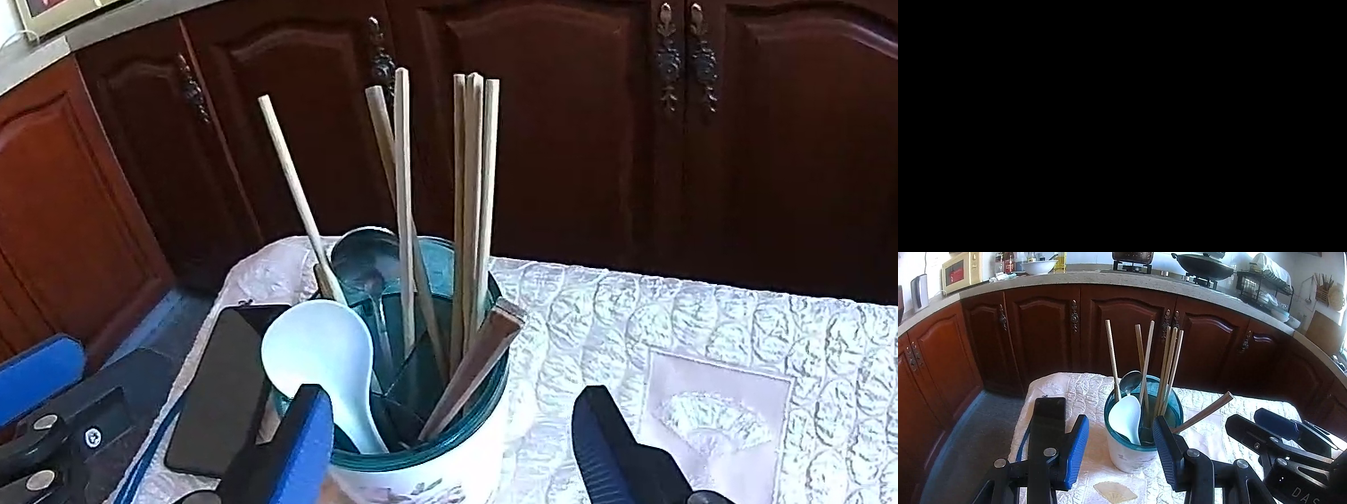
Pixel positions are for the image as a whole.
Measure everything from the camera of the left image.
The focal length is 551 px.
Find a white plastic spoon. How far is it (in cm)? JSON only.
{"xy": [319, 350], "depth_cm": 26.3}
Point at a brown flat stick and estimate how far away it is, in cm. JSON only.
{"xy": [475, 372], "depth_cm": 17.3}
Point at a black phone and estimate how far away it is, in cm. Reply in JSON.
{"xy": [221, 394], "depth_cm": 40.2}
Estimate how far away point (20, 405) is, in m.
0.142
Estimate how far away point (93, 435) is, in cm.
11.6
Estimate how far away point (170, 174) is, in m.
1.089
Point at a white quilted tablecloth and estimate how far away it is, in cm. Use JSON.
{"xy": [841, 430], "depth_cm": 27.7}
